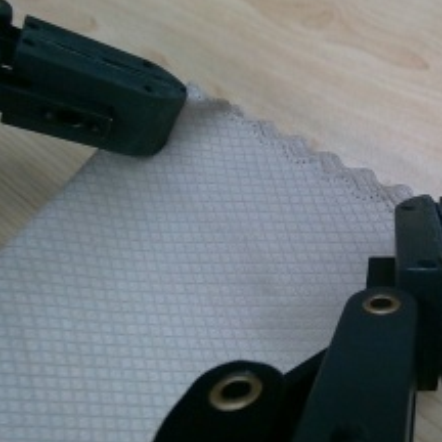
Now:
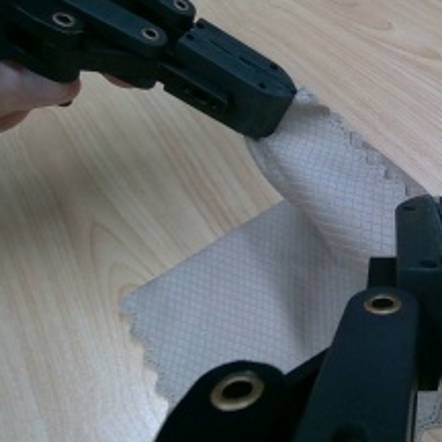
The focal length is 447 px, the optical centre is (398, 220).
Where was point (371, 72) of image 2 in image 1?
hidden
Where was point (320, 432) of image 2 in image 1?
on the gripper
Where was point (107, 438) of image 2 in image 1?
out of view
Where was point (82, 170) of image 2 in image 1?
out of view
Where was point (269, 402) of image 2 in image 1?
on the gripper
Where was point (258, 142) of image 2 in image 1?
moved
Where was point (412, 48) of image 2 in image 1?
hidden
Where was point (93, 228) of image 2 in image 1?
out of view
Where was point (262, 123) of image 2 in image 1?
moved
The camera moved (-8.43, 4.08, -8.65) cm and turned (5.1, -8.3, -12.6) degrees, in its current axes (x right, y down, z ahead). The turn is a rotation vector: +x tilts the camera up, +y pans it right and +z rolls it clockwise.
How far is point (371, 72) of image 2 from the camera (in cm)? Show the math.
In image 1: hidden, so can't triangulate
Estimated depth: about 28.8 cm
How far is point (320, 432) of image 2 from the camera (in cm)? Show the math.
In image 1: it moves with the camera, so can't triangulate
Estimated depth: about 4.5 cm
